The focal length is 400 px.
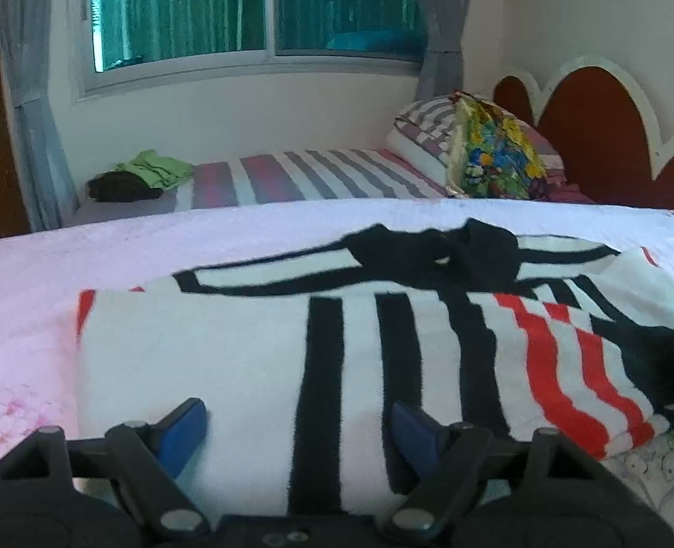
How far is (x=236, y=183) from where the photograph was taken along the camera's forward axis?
4.610 feet

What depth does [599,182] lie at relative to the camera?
136.3cm

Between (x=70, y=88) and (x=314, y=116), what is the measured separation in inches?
46.63

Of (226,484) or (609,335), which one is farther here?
(609,335)

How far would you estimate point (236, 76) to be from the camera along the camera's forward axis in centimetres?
160.7

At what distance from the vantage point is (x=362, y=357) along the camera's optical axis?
0.626 ft

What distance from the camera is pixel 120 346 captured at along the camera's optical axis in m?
0.18

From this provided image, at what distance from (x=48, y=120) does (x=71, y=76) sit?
23.5cm

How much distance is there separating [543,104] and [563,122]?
16.3 centimetres

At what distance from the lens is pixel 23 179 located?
131.3 cm

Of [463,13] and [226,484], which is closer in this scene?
[226,484]

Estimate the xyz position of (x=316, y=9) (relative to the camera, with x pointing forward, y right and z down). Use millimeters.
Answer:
(1602, -66, -1297)

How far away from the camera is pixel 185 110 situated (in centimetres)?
159.7

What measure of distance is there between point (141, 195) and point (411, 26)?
158.7 centimetres

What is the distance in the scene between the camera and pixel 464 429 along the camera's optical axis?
0.10 meters

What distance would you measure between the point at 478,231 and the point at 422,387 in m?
0.21

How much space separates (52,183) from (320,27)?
144.1 centimetres

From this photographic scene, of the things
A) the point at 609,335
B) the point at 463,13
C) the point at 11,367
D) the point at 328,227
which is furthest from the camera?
the point at 463,13

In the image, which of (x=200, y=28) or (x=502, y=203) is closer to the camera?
(x=502, y=203)

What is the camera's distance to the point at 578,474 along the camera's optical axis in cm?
7.1

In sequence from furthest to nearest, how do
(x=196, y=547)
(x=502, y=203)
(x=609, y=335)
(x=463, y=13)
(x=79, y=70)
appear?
(x=463, y=13) → (x=79, y=70) → (x=502, y=203) → (x=609, y=335) → (x=196, y=547)

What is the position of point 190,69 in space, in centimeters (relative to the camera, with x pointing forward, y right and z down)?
(154.6, -64.2, -95.9)

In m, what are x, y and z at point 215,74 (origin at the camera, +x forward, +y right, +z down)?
(1.585, -0.532, -0.934)
